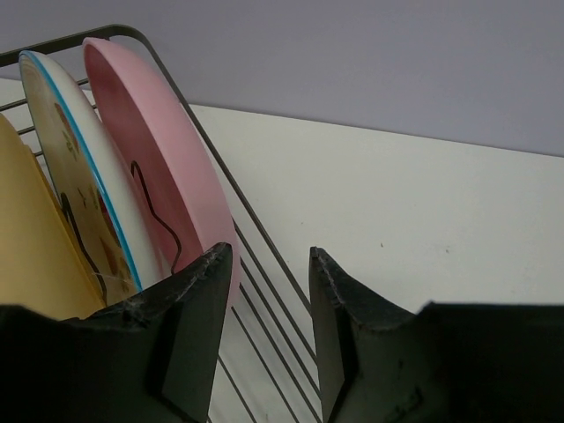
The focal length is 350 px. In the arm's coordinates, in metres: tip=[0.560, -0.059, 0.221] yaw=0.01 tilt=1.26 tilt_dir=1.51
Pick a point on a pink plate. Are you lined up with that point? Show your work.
Pink plate: at (196, 193)
Going straight down, the gripper lands at: (231, 305)
Gap right in the picture ≈ -0.034 m
Gap up in the picture ≈ 0.033 m
Picture right, in the arm's axes = (cos(yaw), sin(yaw)) = (cos(0.01), sin(0.01)) = (1.000, 0.010)
Picture up, in the arm's axes = (-sin(yaw), cos(yaw)) = (-0.010, 1.000)
Move = gap right × picture right + gap up × picture up = -0.034 × (1.000, 0.010) + 0.033 × (-0.010, 1.000) = (-0.034, 0.033) m
Goal = tip + move = (0.560, -0.059) + (-0.034, 0.033) = (0.526, -0.026) m
Length of the move = √((-0.034)² + 0.033²) = 0.047 m
Lined up (within 0.02 m)? 0.047 ≥ 0.02, so no
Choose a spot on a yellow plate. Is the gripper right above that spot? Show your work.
Yellow plate: at (28, 226)
Going straight down, the gripper lands at: (231, 305)
Gap right in the picture ≈ -0.103 m
Gap up in the picture ≈ 0.011 m
Picture right, in the arm's axes = (cos(yaw), sin(yaw)) = (cos(0.01), sin(0.01)) = (1.000, 0.010)
Picture up, in the arm's axes = (-sin(yaw), cos(yaw)) = (-0.010, 1.000)
Move = gap right × picture right + gap up × picture up = -0.103 × (1.000, 0.010) + 0.011 × (-0.010, 1.000) = (-0.103, 0.010) m
Goal = tip + move = (0.560, -0.059) + (-0.103, 0.010) = (0.457, -0.049) m
Length of the move = √((-0.103)² + 0.010²) = 0.103 m
Lined up (within 0.02 m)? 0.103 ≥ 0.02, so no
